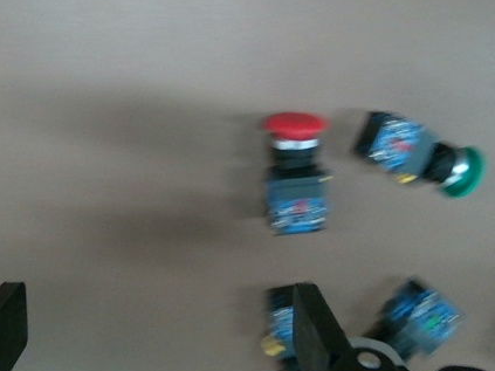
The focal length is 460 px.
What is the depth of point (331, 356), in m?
0.111
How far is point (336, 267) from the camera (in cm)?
34.5
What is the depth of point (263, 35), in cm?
31.0
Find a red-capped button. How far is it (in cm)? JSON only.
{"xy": [288, 125], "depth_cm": 29.9}
